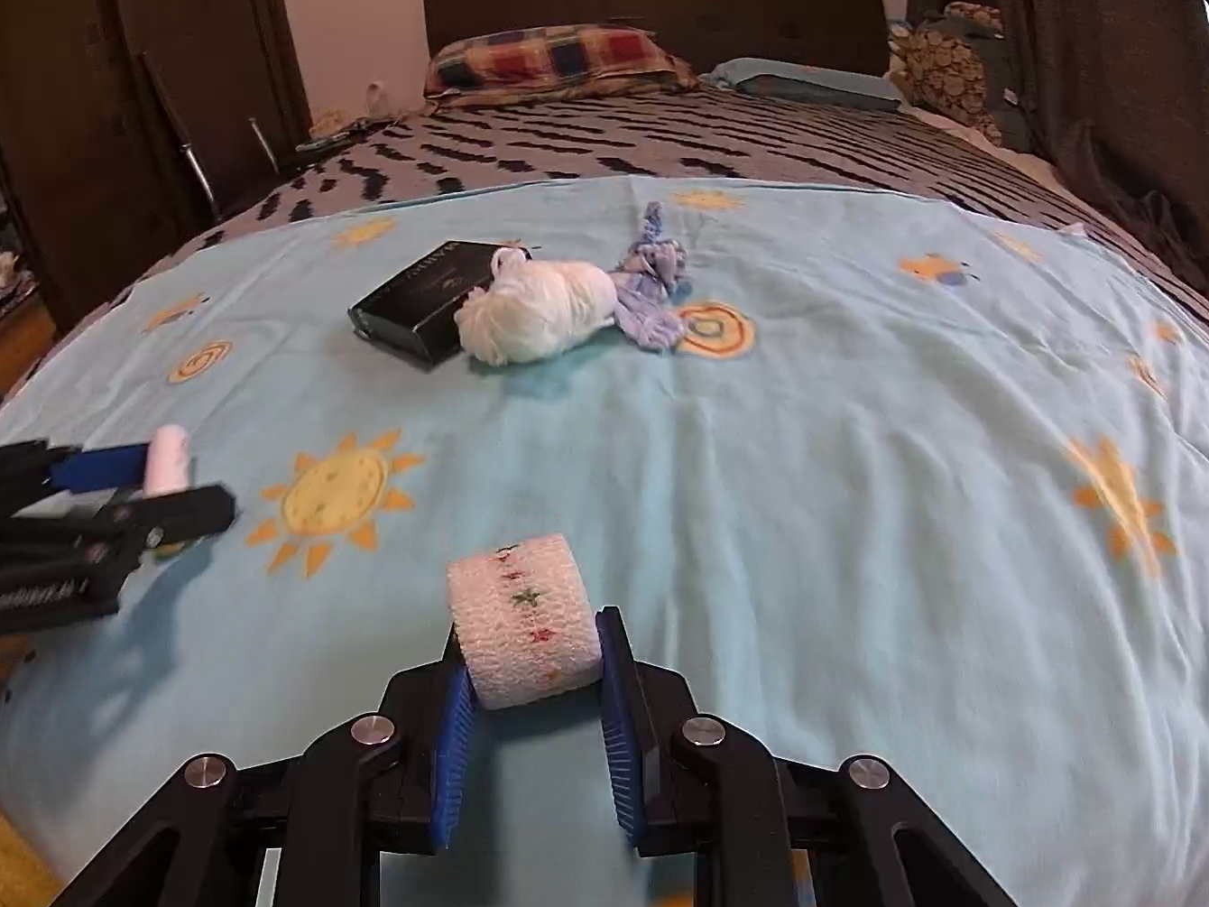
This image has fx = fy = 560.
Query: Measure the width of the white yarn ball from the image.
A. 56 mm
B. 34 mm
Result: A
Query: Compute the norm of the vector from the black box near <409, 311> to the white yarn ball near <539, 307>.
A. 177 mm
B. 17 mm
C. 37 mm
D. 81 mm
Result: D
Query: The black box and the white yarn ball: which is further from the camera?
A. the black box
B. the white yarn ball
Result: A
